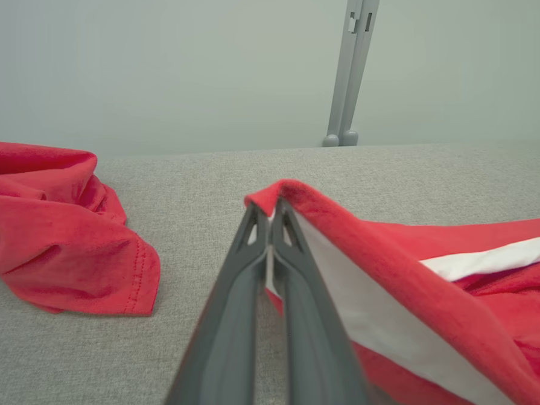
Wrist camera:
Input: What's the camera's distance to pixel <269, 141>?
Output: 26.4 inches.
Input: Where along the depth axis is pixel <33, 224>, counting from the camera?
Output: 5.8 inches.
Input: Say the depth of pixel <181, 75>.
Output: 21.7 inches.
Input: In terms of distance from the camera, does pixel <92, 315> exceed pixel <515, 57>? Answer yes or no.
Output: No.
